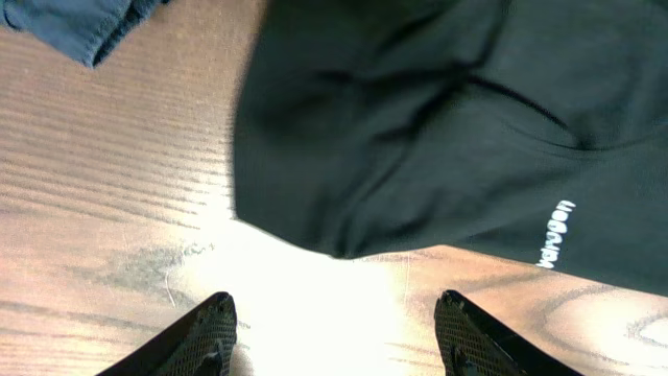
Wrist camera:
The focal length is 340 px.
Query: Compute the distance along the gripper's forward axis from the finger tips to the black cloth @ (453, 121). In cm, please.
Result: 14.4
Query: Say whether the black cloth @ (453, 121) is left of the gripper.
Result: No.
